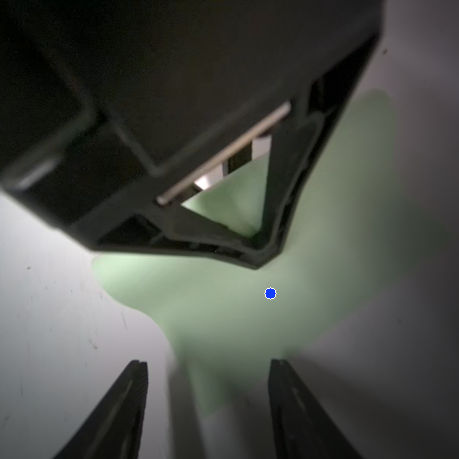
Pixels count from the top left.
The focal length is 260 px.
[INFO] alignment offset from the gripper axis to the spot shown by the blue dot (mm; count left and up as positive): (-28, 15)
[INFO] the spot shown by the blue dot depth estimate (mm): 110
